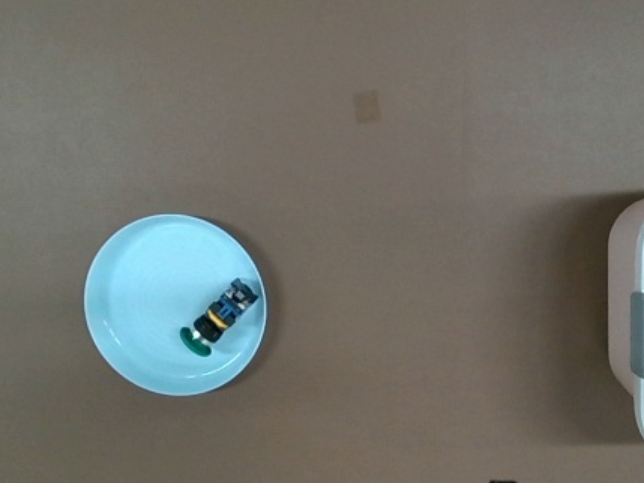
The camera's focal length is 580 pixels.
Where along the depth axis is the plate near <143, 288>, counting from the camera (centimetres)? About 60.3 cm
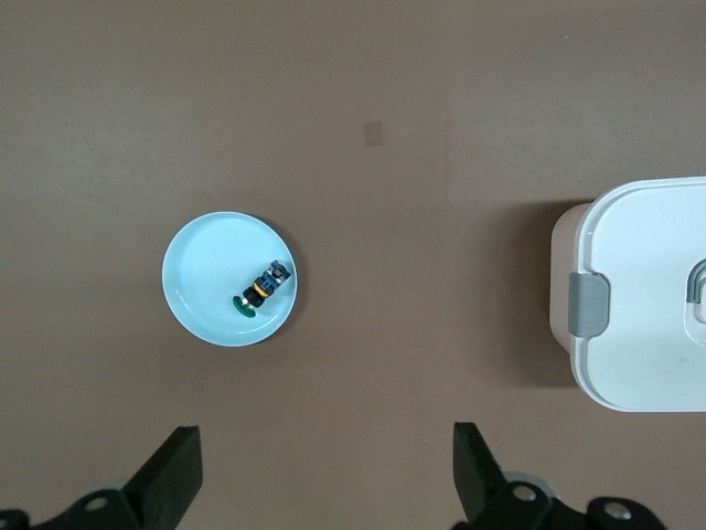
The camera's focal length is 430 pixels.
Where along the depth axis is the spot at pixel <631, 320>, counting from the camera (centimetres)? About 41.9 cm
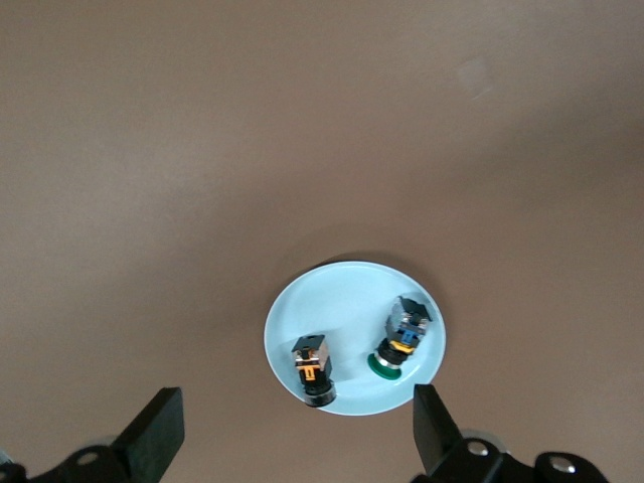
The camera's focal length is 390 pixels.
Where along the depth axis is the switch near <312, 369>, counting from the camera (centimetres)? About 38.8 cm
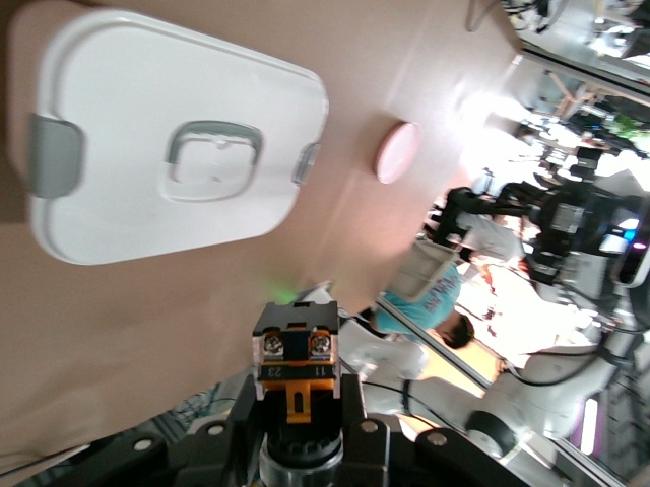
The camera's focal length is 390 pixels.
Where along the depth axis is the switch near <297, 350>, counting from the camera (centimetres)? About 12.8 cm
